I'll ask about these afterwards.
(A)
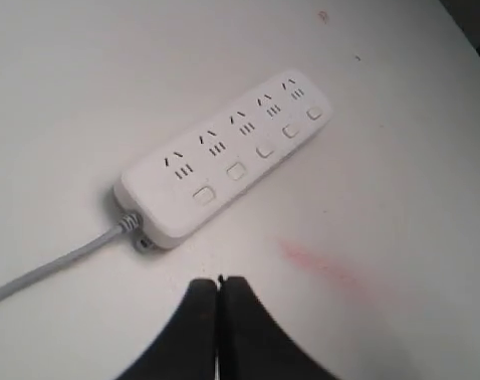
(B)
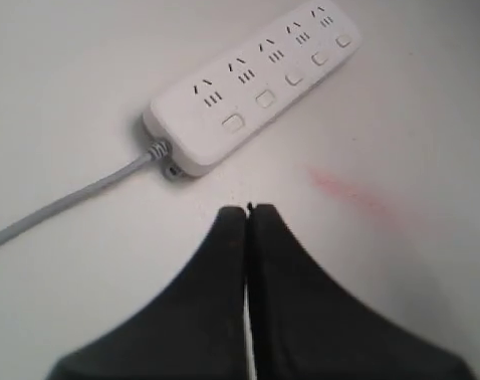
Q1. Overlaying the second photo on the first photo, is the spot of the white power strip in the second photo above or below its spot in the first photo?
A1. Above

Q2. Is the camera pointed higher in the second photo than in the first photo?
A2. No

